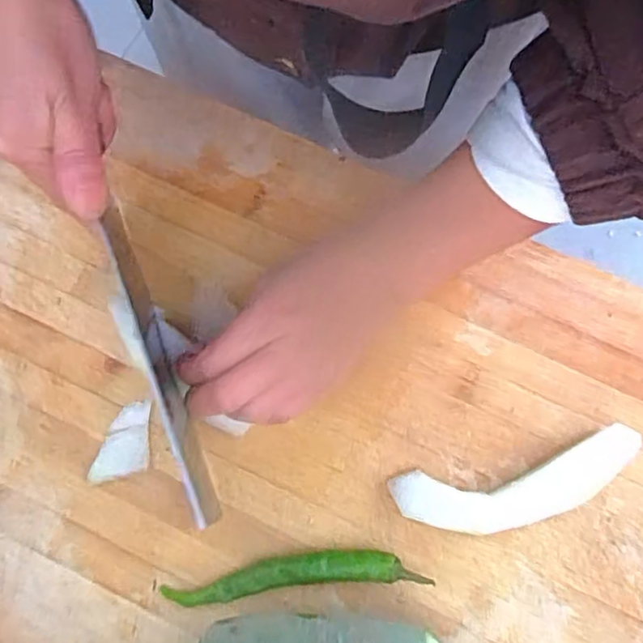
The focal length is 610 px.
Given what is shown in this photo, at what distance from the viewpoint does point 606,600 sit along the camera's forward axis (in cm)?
32.5

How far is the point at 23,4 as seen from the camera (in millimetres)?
254

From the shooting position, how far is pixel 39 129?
264 mm

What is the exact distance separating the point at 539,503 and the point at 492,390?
0.067 metres

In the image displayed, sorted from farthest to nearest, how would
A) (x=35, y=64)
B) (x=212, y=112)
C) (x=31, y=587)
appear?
1. (x=212, y=112)
2. (x=31, y=587)
3. (x=35, y=64)

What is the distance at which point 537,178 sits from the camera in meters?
0.256

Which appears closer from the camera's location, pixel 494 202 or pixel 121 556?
pixel 494 202

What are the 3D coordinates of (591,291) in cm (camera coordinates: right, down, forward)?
(15.7, -1.8, 35.6)

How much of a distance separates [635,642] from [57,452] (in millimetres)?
325

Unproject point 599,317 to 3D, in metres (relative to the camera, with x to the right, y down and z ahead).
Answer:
(0.160, -0.003, 0.353)

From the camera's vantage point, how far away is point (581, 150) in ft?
0.770

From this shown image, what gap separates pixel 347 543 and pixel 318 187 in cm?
20.6

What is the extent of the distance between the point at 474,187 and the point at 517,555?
0.648ft

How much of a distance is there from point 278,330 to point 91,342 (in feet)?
0.411

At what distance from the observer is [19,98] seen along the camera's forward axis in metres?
0.260

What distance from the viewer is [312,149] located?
0.380m

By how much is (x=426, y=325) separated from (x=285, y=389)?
0.332 ft

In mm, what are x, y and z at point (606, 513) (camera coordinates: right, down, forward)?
(155, 105, 334)

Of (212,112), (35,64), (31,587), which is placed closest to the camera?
(35,64)

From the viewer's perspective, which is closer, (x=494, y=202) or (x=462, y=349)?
(x=494, y=202)

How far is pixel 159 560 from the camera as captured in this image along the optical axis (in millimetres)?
329

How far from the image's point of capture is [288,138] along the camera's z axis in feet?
1.252
